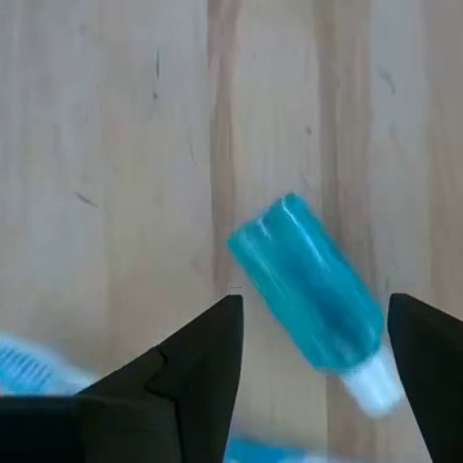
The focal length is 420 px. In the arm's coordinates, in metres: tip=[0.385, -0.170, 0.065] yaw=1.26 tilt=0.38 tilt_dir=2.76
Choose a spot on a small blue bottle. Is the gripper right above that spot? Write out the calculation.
Small blue bottle: at (314, 299)
Where the gripper would land: (299, 291)
Error right in the picture: about 0.005 m
Error up in the picture: about -0.003 m
Picture right, in the arm's axes = (cos(yaw), sin(yaw)) = (cos(1.26), sin(1.26)) = (0.306, 0.952)
Picture up, in the arm's axes = (-sin(yaw), cos(yaw)) = (-0.952, 0.306)
Move = error right * picture right + error up * picture up = 0.005 * (0.306, 0.952) + (-0.003) * (-0.952, 0.306) = (0.004, 0.004) m
Target = tip + move = (0.385, -0.170) + (0.004, 0.004) = (0.389, -0.166) m
Length of the move = sqrt(0.004^2 + 0.004^2) = 0.006 m
Lined up (within 0.02 m)? 0.006 < 0.02, so yes
